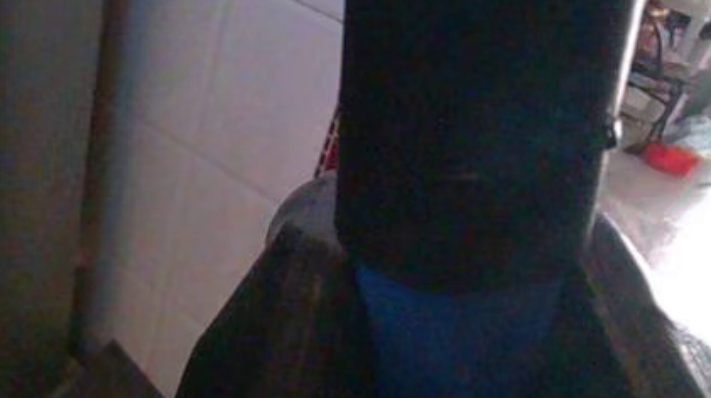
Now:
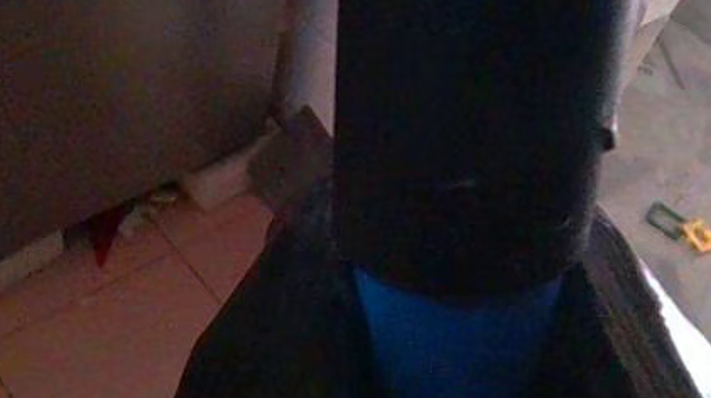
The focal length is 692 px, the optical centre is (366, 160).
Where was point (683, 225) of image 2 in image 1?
out of view
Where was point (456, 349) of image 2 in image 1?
on the gripper
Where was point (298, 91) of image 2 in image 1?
[104, 326]
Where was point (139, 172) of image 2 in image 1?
out of view
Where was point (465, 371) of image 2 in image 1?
on the gripper
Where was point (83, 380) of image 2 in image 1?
out of view
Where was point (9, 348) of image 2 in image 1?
out of view
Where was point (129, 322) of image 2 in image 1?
out of view
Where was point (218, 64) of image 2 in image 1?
[2, 317]
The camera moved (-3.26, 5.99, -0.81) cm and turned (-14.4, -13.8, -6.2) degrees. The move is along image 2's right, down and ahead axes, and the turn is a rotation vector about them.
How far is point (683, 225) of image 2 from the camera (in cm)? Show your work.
Same point in image 1: out of view, so can't triangulate
Depth by eye ≈ 137.5 cm
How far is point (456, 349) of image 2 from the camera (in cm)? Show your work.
Same point in image 1: it moves with the camera, so can't triangulate
Depth by eye ≈ 6.5 cm
